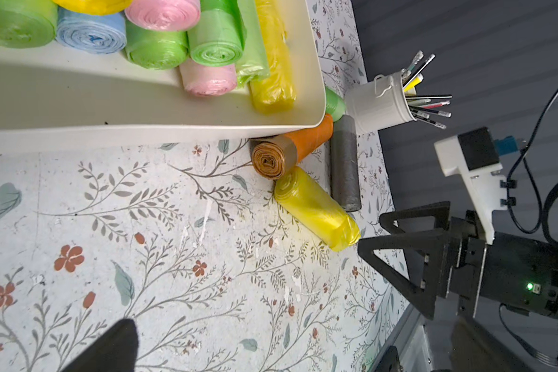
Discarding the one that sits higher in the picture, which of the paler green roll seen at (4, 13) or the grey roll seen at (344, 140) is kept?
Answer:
The grey roll
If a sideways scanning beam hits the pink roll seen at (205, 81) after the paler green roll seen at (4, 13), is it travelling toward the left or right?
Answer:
Right
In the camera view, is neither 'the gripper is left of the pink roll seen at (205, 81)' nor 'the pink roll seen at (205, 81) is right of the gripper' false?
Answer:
No
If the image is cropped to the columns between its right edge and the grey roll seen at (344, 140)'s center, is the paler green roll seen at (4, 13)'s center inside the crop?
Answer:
No
